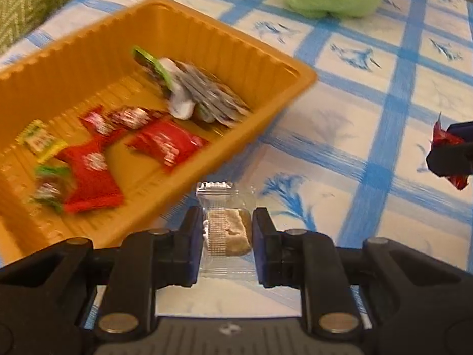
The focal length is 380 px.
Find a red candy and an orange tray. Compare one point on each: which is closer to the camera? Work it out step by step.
Red candy: at (94, 121), depth ≈ 32.3 cm
Orange tray: at (89, 68), depth ≈ 36.7 cm
Compare the depths: 32.3 < 36.7
Closer: red candy
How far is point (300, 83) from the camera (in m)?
0.31
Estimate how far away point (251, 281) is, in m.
0.25
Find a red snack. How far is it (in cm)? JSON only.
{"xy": [97, 190], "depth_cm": 27.7}
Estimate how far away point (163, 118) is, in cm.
33.6
